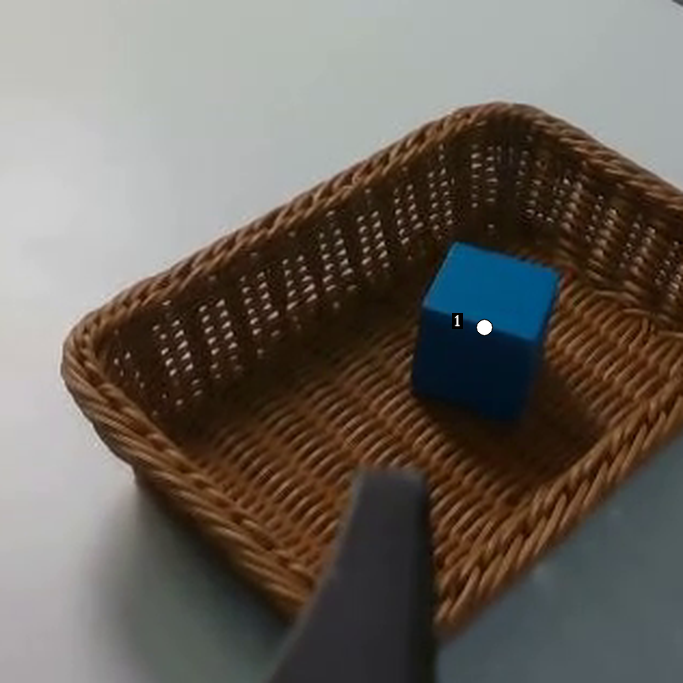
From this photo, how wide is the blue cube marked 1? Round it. 5 centimeters
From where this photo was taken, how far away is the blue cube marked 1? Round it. 56 centimeters
